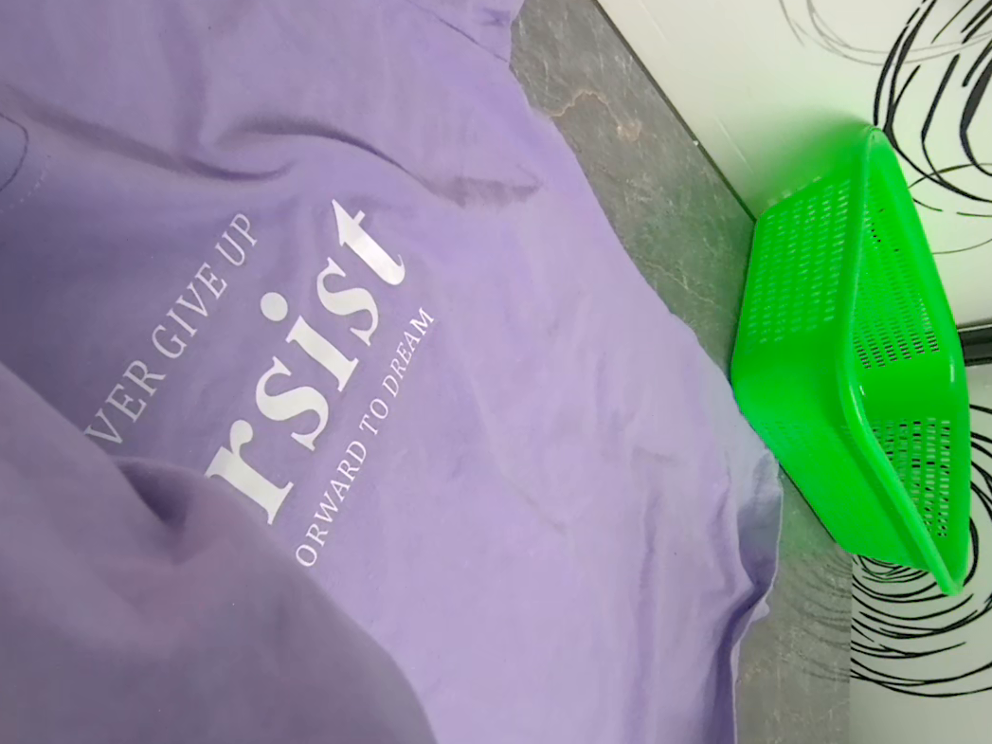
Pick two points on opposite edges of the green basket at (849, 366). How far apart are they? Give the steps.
True size: about 33.2 cm
Opposite edges: (791, 197), (911, 567)
Size in pixels = sqrt((911 - 791)^2 + (567 - 197)^2) = 389 px
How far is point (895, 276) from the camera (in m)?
0.614
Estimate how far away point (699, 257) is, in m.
0.499
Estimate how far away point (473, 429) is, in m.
0.313
